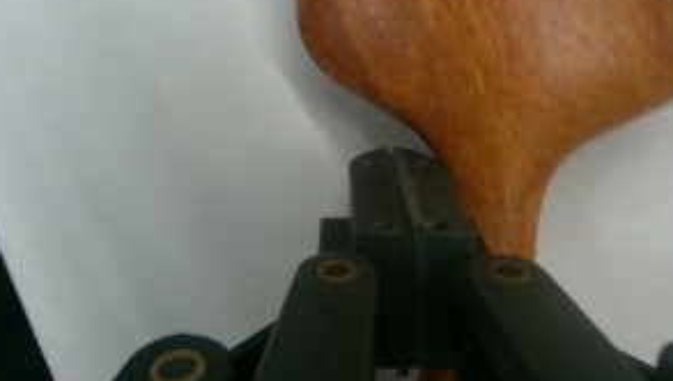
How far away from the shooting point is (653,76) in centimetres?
8.6

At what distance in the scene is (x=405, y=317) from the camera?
7.7 cm

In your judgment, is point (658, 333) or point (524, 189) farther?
point (658, 333)

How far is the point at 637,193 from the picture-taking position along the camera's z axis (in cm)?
11.4

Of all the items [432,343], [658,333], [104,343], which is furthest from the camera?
[104,343]

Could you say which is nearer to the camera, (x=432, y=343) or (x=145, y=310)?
(x=432, y=343)

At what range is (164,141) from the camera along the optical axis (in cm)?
13.3

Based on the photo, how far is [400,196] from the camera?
87 mm

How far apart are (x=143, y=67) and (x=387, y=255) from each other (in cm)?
9.6

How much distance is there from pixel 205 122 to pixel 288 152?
0.079 feet

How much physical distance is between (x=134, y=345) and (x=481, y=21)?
112 mm

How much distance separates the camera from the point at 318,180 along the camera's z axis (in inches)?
4.96

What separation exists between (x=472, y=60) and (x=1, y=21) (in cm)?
13.8

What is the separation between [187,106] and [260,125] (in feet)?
0.070

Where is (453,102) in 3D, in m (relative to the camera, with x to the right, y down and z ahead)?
(0.021, -0.016, 0.088)

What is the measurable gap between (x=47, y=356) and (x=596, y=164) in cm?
14.7

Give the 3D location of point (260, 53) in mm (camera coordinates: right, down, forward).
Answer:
(-20, -36, 131)

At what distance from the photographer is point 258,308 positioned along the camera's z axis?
12.6 centimetres

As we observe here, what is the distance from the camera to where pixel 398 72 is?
0.089 meters

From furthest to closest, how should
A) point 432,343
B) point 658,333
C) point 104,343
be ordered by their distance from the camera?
1. point 104,343
2. point 658,333
3. point 432,343

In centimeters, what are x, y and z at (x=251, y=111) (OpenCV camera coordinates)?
(-2.2, -2.1, 13.0)

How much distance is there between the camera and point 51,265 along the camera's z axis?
0.135 meters

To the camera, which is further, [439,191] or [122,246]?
[122,246]
